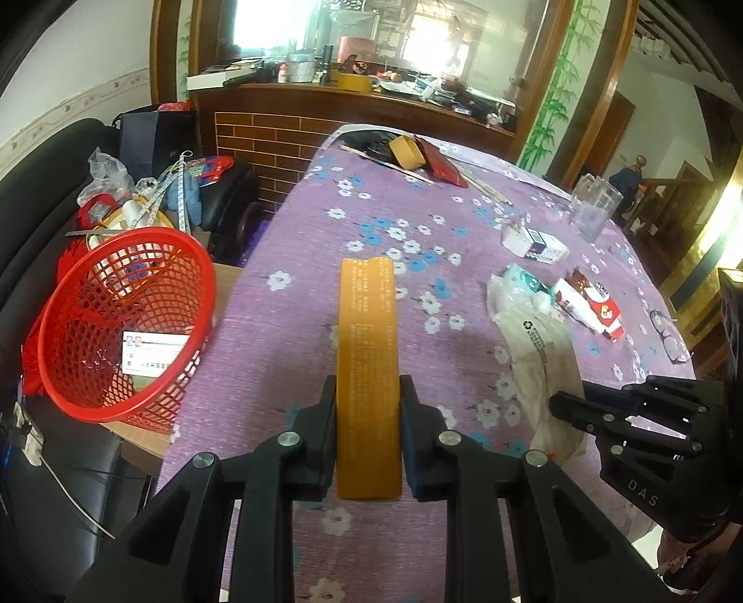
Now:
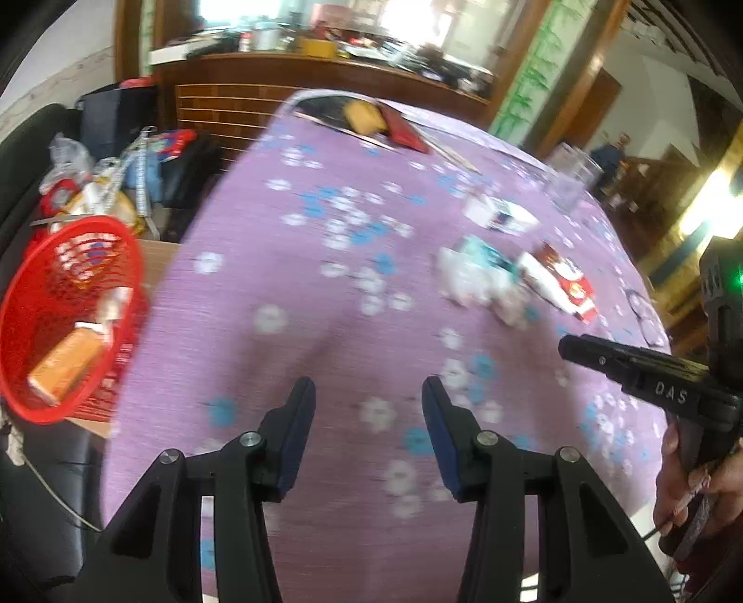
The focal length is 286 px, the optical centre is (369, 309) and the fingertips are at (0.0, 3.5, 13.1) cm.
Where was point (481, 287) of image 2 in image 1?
[526, 310]
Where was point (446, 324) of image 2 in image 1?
[496, 342]
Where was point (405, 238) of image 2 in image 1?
[455, 266]
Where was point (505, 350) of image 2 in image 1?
[547, 366]
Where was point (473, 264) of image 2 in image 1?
[518, 289]
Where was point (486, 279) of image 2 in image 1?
[530, 303]
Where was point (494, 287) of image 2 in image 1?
[537, 310]
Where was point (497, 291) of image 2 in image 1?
[540, 314]
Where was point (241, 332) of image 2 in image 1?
[312, 345]
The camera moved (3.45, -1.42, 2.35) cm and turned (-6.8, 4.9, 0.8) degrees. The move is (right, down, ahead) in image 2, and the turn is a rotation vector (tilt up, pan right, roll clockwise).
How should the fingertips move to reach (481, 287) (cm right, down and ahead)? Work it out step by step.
Match in image 1: (526, 310)
Lens distortion: too large to triangulate
Depth by eye ≈ 24.8 cm
Right of the camera ≈ 10.2 cm
Down from the camera ≈ -2.0 cm
Offset = (right, down, depth) − fingertips = (10.2, -2.0, 24.8) − (0.0, 3.5, 13.1) = (10.2, -5.5, 11.7) cm
Would closing now pinch that exact spot? no
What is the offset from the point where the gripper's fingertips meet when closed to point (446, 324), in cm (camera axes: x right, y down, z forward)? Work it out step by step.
Match in image 1: (496, 342)
Lens distortion: too large to triangulate
Depth by eye ≈ 25.7 cm
Right of the camera = (x − centre x) × depth / focal length = (446 − 369) × 25.7 / 286 = 6.9 cm
Down from the camera = (y − centre y) × depth / focal length = (324 − 309) × 25.7 / 286 = 1.3 cm
Offset = (right, down, depth) − fingertips = (6.9, 1.3, 25.7) − (0.0, 3.5, 13.1) = (6.9, -2.2, 12.6) cm
Would closing now pinch that exact spot? no
